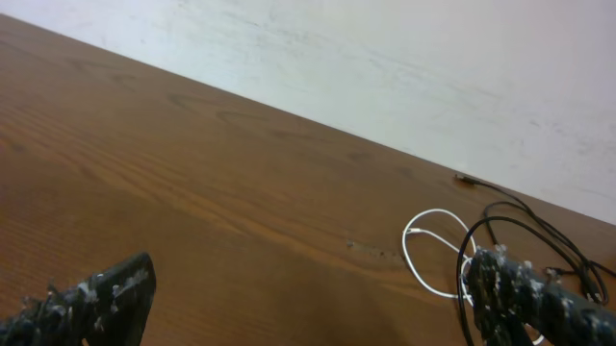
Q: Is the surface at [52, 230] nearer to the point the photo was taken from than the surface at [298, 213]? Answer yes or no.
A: yes
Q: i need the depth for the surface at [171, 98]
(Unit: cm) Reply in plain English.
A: The distance between the lens and the surface at [171, 98] is 53.3 cm.
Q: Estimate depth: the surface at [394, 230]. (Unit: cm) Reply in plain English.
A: The estimated depth of the surface at [394, 230] from the camera is 39.4 cm.
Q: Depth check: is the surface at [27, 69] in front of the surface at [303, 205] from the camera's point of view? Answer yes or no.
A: no
